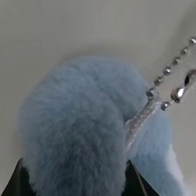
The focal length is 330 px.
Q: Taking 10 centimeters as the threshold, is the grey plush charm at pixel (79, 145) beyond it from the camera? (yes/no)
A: no
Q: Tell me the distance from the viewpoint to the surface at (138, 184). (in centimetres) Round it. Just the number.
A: 7
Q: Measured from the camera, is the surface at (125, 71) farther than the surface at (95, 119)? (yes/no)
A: yes
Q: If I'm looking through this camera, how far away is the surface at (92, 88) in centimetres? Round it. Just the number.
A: 8
